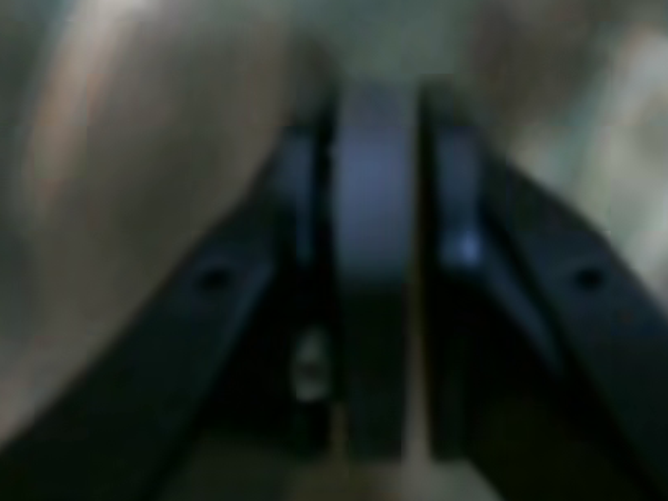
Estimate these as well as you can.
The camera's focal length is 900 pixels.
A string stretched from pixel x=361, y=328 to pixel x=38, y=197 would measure 84 millimeters.
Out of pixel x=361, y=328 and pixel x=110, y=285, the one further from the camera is pixel x=110, y=285.
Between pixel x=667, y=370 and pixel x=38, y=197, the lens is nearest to pixel x=667, y=370.
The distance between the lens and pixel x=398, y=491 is 159 millimeters.
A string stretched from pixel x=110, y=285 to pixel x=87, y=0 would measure 49 millimeters.
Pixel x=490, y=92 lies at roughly 151 millimeters from the camera.
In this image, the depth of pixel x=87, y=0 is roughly 154 millimeters.
